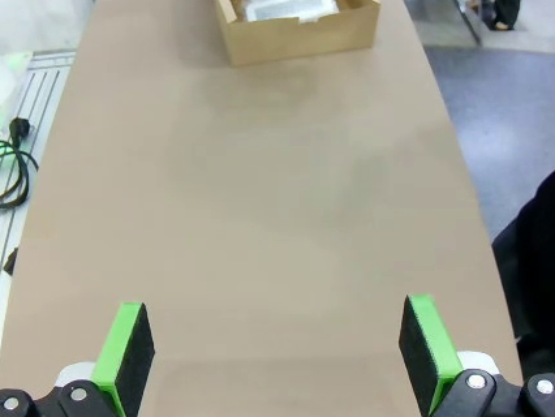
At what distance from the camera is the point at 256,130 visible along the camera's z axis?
650 millimetres

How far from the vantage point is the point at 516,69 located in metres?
2.071

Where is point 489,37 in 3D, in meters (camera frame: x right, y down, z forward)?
(1.108, -0.874, 2.196)

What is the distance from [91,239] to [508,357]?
1.685 ft

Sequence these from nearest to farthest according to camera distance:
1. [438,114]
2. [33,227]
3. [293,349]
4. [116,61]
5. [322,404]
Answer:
1. [322,404]
2. [293,349]
3. [33,227]
4. [438,114]
5. [116,61]

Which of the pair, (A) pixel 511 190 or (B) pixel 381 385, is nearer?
(B) pixel 381 385

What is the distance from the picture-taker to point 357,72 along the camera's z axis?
0.717 m

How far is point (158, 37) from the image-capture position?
29.88 inches

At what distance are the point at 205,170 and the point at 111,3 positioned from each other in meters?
0.455

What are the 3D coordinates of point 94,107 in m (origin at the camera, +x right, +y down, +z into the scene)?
(-0.277, -0.150, 0.672)

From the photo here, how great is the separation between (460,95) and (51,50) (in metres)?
1.863

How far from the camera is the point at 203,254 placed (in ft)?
1.803

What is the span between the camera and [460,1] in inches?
91.40

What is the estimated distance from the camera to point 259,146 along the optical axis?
0.635 metres

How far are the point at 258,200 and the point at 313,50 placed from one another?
0.288m

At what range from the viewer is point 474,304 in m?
0.516

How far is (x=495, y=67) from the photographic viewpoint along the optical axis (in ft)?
6.800

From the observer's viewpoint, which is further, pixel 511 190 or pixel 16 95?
pixel 511 190

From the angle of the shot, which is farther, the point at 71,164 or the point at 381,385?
the point at 71,164

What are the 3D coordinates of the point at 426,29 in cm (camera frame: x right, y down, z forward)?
(75.3, -88.7, 218.8)

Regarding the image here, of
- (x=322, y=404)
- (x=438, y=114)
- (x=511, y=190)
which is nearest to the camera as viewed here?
(x=322, y=404)

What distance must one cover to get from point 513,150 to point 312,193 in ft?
5.072

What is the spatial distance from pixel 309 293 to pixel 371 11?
44.1 cm
